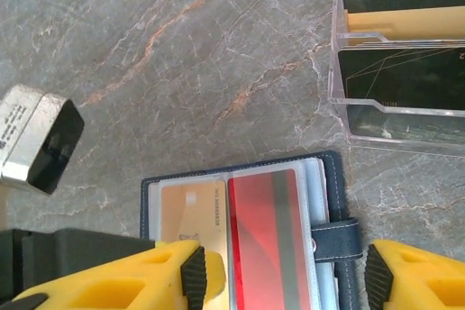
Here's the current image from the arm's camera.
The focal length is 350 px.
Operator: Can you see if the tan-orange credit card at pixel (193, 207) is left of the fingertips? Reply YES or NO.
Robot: YES.
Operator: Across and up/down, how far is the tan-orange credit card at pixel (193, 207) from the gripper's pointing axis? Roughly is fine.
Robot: 0.06 metres left; 0.09 metres down.
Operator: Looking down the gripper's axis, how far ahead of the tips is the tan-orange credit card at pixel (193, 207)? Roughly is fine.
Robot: 0.13 metres.
